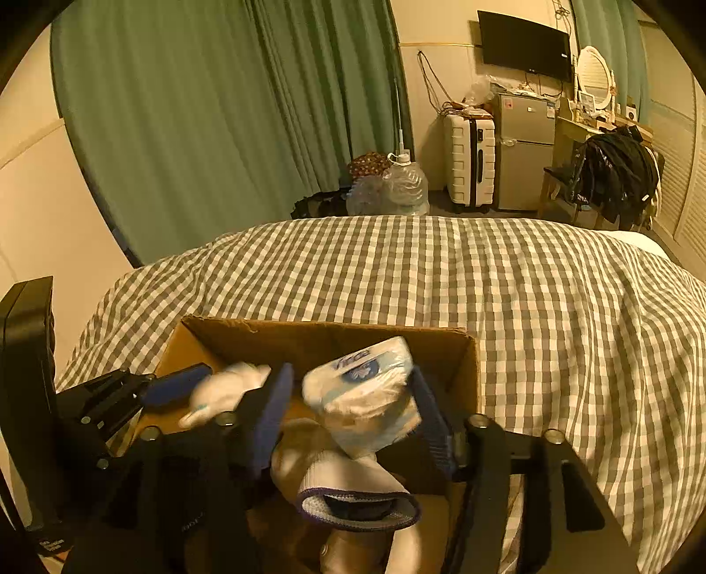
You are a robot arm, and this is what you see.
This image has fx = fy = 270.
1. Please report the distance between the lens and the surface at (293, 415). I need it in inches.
9.2 in
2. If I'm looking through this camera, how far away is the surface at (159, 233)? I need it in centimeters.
79.4 cm
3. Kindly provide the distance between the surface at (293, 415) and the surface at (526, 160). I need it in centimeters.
183.0 cm
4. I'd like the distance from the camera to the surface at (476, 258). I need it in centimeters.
29.0 cm
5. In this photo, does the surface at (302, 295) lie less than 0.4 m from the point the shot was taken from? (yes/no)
yes
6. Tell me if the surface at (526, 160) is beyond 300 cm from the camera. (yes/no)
no
